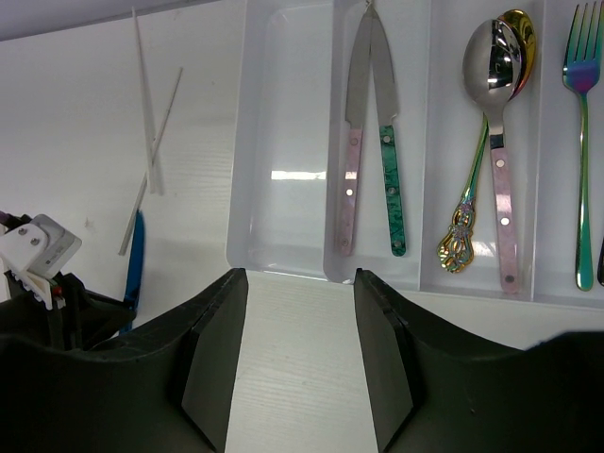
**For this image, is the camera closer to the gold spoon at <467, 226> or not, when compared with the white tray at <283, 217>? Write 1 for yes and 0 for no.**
1

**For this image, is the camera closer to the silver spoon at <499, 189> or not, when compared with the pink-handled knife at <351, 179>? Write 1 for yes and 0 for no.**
1

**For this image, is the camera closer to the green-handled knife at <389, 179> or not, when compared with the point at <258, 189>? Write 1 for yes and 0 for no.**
1

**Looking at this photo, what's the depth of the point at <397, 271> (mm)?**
332 mm

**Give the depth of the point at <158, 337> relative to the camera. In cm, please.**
7.9 cm

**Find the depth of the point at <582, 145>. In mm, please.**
282 mm

